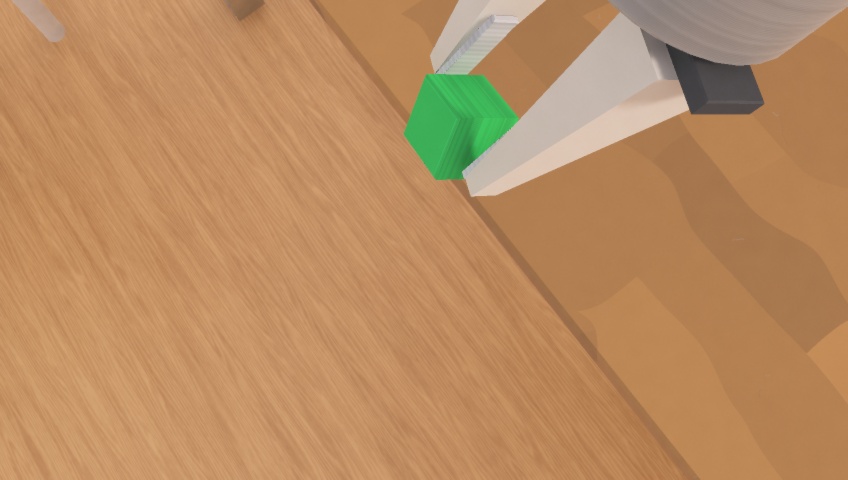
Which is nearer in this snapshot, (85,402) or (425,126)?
(425,126)

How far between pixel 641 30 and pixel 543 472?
1.151 m

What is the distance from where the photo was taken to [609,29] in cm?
28.3

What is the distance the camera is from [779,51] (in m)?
0.269

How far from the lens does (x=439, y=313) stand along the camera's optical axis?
57.69 inches

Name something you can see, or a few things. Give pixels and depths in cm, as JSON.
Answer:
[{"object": "cube", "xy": [456, 122], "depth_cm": 34.4}]

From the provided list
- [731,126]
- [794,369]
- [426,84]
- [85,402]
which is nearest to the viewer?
[426,84]

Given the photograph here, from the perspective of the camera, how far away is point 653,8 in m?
0.253

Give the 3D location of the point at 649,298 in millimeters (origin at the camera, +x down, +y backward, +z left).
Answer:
(30, -628, -117)

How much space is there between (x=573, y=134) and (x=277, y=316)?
122.5 cm

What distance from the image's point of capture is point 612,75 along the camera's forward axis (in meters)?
0.284

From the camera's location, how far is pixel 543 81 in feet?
2.236

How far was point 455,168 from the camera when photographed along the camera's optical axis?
0.356 metres

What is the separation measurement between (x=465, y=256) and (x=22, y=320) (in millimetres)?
579

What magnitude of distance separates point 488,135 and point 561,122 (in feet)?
0.166

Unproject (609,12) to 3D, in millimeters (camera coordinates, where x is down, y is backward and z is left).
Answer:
(-129, -689, -105)

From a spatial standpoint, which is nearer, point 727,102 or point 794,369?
point 727,102

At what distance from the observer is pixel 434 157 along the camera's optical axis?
1.161 feet
